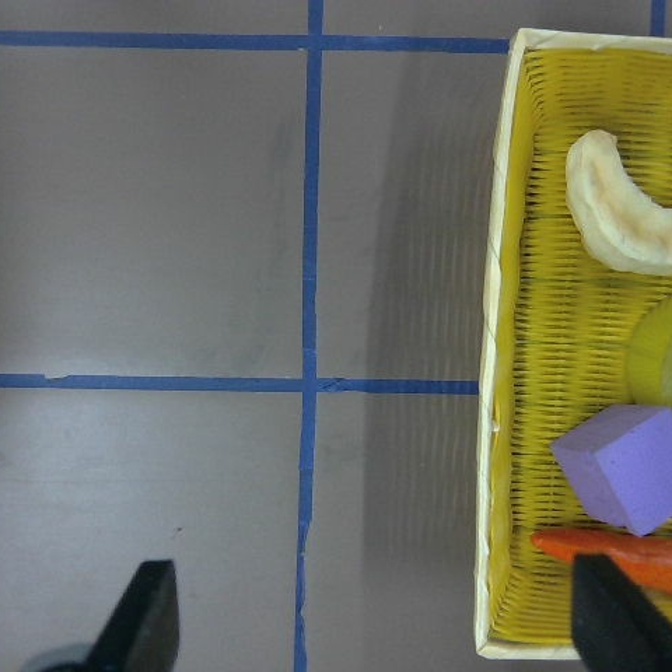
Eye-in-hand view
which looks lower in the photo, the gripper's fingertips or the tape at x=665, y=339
The gripper's fingertips.
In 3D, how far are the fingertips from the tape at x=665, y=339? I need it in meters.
About 0.331 m.
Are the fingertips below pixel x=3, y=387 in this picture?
Yes.
